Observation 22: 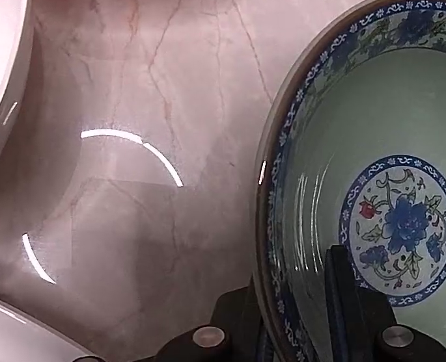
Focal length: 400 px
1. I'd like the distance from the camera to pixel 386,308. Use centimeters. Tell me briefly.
8.6 cm.
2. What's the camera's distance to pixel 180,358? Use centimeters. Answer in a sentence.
That's 7.4 cm.
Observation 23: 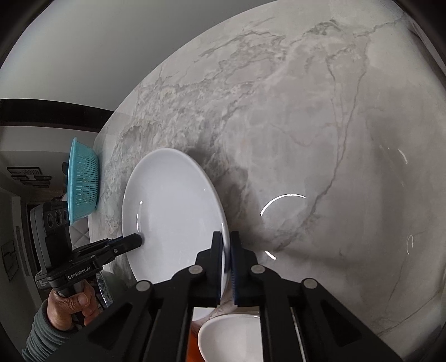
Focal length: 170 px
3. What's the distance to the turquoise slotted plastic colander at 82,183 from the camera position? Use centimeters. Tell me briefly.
Roughly 30.3 cm from the viewpoint.
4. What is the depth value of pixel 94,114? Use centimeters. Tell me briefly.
Maybe 214.0 cm.
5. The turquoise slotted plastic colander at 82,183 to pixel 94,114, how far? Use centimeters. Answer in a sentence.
The distance is about 300.9 cm.
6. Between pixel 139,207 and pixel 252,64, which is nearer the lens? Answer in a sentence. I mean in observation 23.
That would be pixel 252,64.
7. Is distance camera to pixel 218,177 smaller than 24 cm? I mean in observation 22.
yes
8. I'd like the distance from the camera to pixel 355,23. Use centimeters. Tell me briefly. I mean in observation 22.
Estimated at 9.6 cm.
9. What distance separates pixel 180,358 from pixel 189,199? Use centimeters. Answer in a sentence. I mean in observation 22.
They're about 6.6 cm apart.
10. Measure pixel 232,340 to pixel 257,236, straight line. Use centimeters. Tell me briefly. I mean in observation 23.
Roughly 11.3 cm in a straight line.
